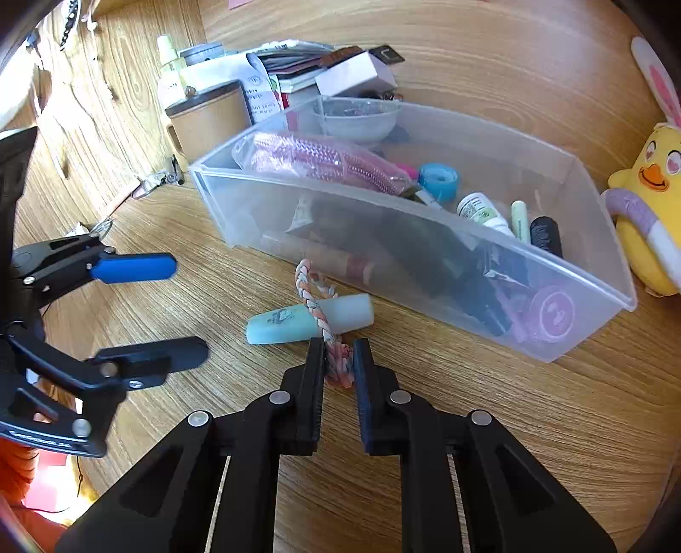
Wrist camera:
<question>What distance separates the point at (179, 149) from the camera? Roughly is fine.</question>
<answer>Looks like 0.28 meters.</answer>
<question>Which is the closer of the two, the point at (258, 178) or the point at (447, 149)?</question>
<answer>The point at (258, 178) is nearer.</answer>
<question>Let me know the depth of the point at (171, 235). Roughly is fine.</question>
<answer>Somewhere near 0.23 meters.</answer>
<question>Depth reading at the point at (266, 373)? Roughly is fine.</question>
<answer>0.14 meters or so.</answer>
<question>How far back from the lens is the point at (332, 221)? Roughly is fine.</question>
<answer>The point at (332, 221) sits about 0.12 meters away.</answer>
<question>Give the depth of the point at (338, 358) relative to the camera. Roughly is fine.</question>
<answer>Depth: 0.11 meters.</answer>
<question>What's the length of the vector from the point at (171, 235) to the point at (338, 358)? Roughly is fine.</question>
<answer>~0.22 meters</answer>
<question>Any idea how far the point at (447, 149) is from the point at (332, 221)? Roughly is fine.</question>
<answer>Around 0.16 meters.</answer>
